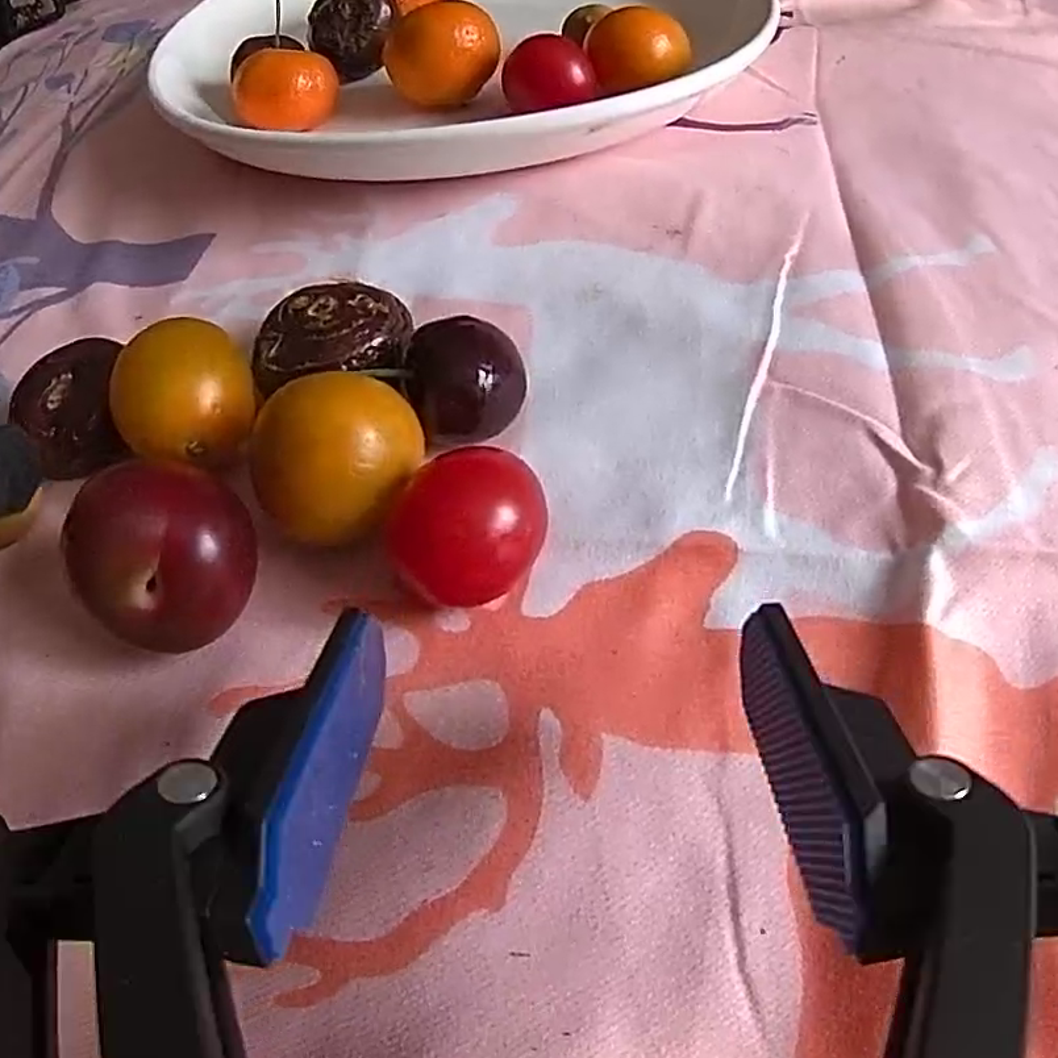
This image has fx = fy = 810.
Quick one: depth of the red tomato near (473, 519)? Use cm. ~14.6 centimetres
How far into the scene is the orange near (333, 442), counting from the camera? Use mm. ~151 millimetres
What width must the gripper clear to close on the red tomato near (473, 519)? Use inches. ~1.1 inches
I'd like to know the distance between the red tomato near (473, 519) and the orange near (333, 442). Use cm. ~3.1 centimetres
